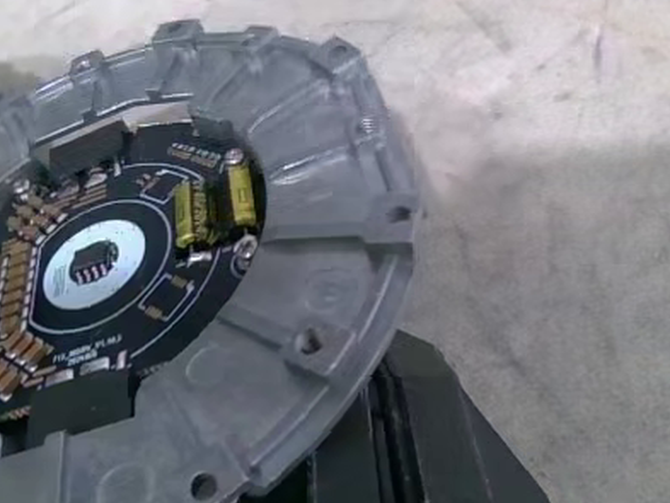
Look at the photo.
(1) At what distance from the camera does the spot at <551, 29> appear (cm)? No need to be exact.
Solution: About 15 centimeters.
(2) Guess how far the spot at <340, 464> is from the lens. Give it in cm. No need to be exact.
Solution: About 6 centimeters.
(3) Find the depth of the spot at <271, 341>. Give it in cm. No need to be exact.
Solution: About 7 centimeters.
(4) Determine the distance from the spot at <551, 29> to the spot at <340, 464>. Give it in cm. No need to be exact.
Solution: About 12 centimeters.
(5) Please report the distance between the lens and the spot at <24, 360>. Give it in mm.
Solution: About 91 millimeters.
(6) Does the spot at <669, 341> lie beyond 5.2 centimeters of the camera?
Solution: Yes.
